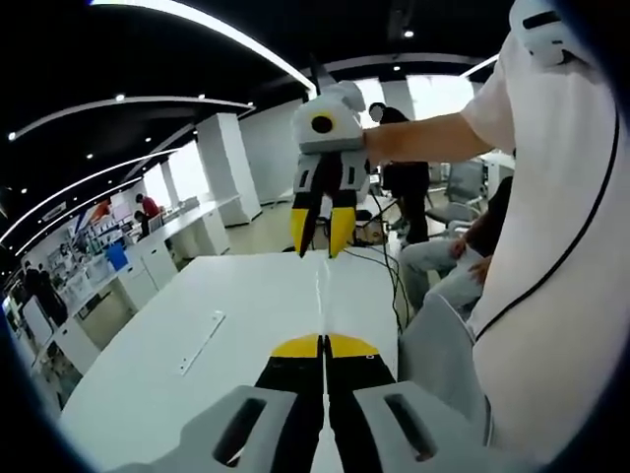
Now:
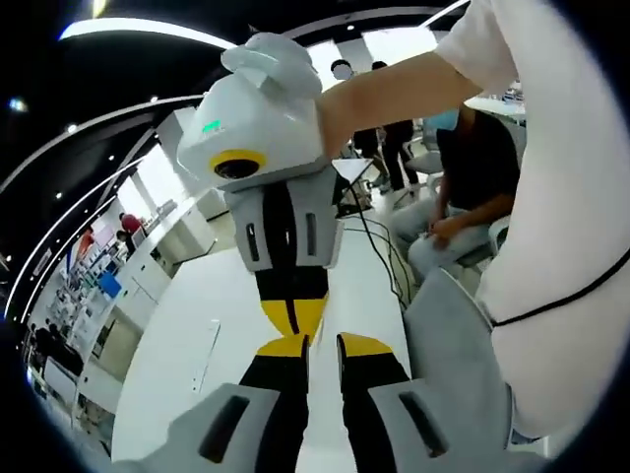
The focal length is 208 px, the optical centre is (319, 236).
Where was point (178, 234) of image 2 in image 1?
[195, 231]
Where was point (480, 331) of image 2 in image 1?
[467, 351]
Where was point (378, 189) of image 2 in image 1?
[396, 232]
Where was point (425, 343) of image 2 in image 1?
[416, 361]
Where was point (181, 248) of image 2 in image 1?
[194, 246]
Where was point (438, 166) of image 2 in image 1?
[458, 216]
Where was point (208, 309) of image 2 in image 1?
[215, 301]
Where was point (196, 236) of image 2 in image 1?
[212, 238]
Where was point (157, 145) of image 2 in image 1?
[194, 141]
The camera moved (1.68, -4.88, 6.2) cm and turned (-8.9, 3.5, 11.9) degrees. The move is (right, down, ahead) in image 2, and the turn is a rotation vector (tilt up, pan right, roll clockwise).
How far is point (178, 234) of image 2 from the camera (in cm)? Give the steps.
Same point in image 1: (195, 231)
Lens distortion: too large to triangulate
Depth ≈ 277.3 cm
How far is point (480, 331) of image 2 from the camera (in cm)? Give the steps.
Same point in image 1: (467, 351)
Lens distortion: too large to triangulate
Depth ≈ 21.2 cm
